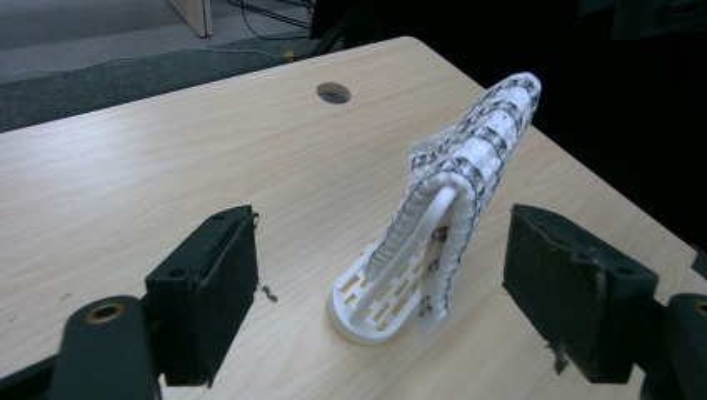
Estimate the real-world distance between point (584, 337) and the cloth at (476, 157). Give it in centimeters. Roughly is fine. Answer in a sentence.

Taking depth into account, point (584, 337) and the cloth at (476, 157) are 12 cm apart.

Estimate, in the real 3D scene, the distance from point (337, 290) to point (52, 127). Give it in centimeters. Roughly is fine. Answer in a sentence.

Measured point to point, point (337, 290) and point (52, 127) are 34 cm apart.

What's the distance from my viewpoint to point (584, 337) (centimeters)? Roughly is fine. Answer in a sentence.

Relative to the camera, point (584, 337) sits at a depth of 7 cm.

